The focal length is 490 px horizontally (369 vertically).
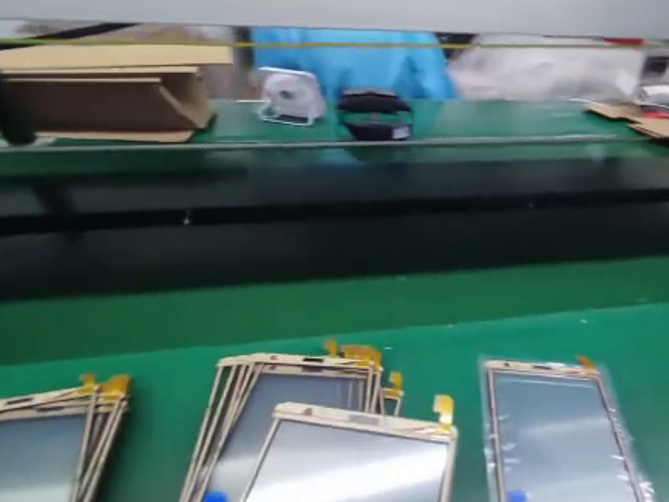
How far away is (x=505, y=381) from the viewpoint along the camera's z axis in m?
0.508

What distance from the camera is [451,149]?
1.167m

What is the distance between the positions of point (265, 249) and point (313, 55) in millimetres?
678

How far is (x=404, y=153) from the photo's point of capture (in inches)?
44.81

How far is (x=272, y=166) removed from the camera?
3.731 feet

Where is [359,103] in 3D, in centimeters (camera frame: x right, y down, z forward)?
(6.7, -47.7, 116.6)

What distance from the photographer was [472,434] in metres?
0.455

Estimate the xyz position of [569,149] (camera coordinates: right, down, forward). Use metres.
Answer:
(0.613, -0.353, 1.191)

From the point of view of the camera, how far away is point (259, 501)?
1.210ft

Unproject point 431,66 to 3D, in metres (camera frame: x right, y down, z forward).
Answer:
(0.292, -0.722, 1.377)

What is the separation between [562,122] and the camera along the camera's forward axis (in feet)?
4.057

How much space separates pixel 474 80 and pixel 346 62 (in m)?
0.925

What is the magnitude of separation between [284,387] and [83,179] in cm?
88.8

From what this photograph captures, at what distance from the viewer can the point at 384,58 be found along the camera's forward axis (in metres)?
1.251

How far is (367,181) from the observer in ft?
3.807
